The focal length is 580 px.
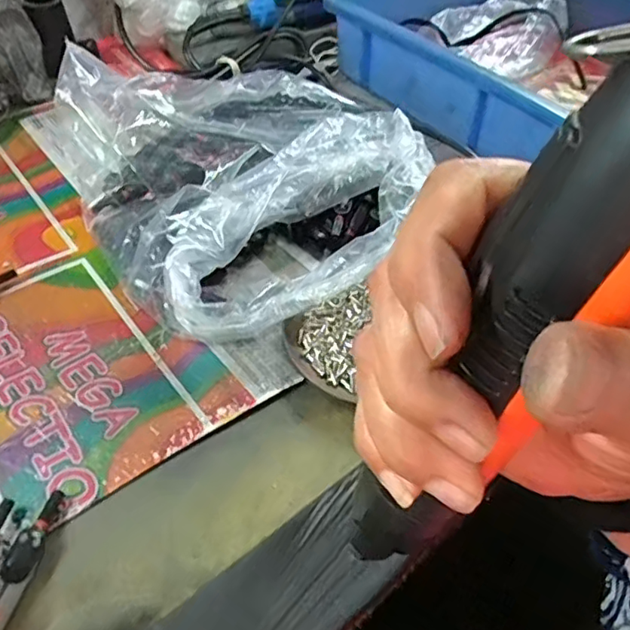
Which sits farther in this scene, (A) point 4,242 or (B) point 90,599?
(A) point 4,242

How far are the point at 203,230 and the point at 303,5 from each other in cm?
43.1

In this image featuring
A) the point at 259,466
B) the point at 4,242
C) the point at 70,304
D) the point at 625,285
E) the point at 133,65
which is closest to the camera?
the point at 625,285

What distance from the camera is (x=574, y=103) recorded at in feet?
1.96

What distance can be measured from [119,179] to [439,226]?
362mm

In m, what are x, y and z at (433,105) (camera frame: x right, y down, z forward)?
(0.109, -0.192, 0.532)

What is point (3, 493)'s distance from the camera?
0.29 metres

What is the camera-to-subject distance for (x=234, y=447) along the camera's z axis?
310 mm

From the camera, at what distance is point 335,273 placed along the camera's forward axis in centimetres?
35.9

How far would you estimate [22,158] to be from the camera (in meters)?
0.51

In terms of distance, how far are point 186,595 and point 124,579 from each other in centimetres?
3.0

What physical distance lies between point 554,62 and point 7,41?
1.892 feet

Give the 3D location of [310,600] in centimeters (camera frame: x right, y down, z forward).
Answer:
(-0.2, 12.2, 24.7)

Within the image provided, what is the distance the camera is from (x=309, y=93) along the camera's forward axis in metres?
0.50

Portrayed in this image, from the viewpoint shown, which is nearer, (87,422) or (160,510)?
(160,510)

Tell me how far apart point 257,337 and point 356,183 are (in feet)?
0.46

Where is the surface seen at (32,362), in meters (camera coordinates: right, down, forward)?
(-0.170, 0.028, 0.349)

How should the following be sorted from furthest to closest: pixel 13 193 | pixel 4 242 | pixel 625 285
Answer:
pixel 13 193, pixel 4 242, pixel 625 285

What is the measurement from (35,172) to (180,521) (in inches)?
13.87

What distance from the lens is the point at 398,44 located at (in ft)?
1.71

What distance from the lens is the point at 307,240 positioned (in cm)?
42.5

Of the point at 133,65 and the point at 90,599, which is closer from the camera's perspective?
the point at 90,599

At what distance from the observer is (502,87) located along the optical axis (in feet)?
1.45
